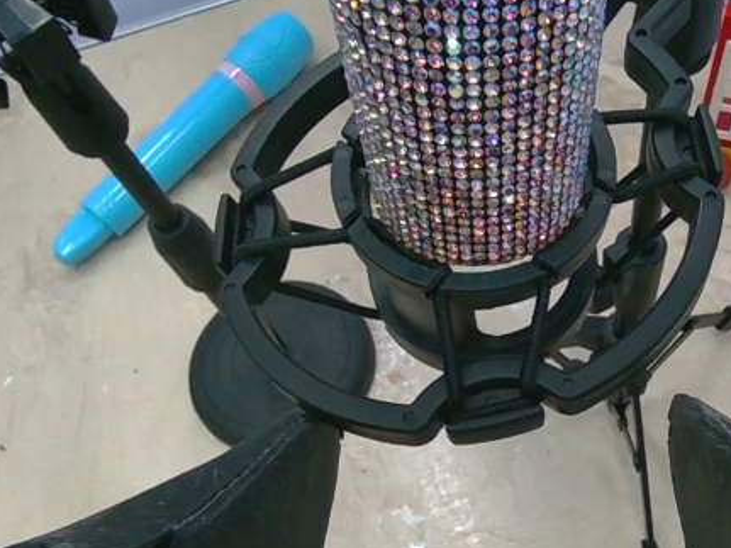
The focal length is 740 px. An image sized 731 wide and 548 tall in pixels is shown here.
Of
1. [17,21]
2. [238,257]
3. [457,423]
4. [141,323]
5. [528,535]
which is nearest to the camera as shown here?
[457,423]

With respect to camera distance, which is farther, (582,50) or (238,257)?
(238,257)

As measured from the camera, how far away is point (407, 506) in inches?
15.56

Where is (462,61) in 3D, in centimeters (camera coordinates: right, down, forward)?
(1.3, -2.7, 9.5)

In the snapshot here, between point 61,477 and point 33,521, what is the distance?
0.088ft

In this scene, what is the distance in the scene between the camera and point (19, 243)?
0.56 meters

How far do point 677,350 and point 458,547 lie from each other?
169 mm

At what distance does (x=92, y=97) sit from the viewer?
27.3 centimetres

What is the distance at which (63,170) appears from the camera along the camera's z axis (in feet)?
1.94

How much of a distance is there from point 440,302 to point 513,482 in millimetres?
291

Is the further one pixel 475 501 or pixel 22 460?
pixel 22 460

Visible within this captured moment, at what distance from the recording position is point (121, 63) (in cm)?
64.5

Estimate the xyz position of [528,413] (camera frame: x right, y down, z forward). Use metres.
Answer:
(0.030, 0.025, 0.131)

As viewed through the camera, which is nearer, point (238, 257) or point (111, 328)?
point (238, 257)

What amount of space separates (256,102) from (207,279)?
0.24 metres

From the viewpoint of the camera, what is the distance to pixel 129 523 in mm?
89

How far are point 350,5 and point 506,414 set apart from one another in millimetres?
74

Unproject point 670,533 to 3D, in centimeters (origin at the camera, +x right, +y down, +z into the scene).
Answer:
(15.7, 13.4, 35.1)

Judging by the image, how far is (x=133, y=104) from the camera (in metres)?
0.61

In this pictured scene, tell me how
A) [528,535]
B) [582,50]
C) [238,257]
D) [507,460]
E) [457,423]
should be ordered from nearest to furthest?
[582,50] → [457,423] → [238,257] → [528,535] → [507,460]

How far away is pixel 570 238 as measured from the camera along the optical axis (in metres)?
0.12

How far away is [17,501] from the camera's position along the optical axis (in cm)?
45.3

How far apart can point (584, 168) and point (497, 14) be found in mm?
39
